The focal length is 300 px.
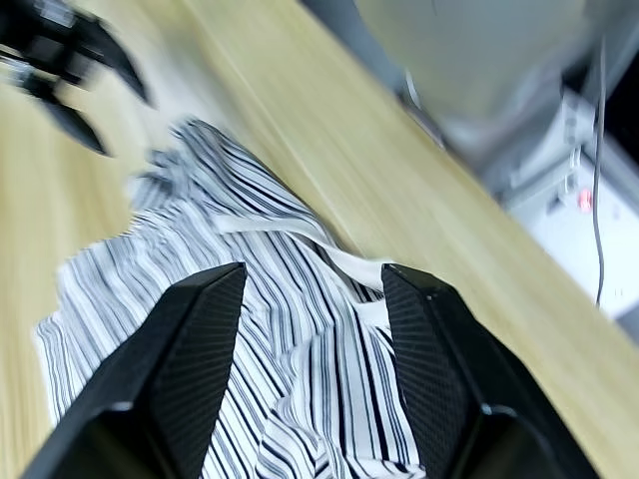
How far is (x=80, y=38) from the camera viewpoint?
23.6 centimetres

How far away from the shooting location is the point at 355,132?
0.268m

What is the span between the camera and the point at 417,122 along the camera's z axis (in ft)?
0.814

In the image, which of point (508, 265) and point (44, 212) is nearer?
point (508, 265)

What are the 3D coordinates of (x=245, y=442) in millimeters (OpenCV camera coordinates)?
(-56, 135, 220)

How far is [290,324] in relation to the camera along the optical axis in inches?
9.28

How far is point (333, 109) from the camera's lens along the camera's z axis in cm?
28.4

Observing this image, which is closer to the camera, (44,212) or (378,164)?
(378,164)

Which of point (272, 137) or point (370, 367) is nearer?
point (370, 367)

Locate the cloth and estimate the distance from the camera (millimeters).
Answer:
(299, 339), 229 millimeters

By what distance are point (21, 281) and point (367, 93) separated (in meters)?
0.482

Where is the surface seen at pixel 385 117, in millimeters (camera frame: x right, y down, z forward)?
(55, -120, 261)

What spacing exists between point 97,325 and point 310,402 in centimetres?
24.7

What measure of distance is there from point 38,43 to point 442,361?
0.341 meters

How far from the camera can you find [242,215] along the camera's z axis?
0.930ft

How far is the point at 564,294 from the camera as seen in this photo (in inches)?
7.11

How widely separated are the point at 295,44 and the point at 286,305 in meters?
0.280

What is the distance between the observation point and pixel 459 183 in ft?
0.730
